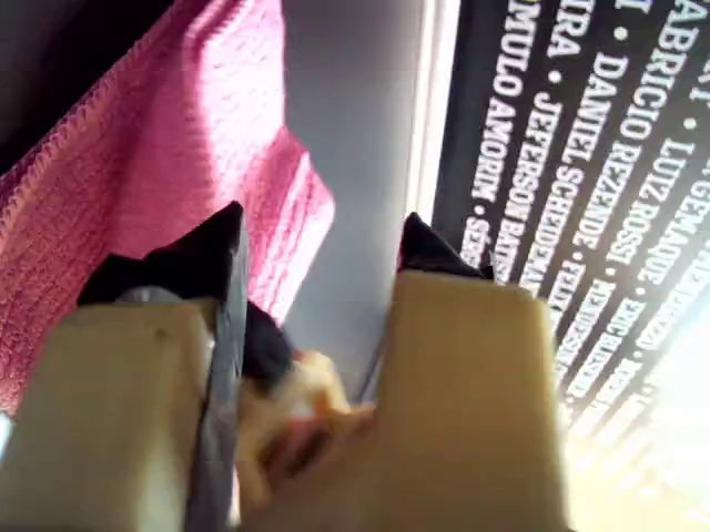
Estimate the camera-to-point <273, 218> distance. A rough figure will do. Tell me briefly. Point <273, 218> sits about 23 centimeters away.
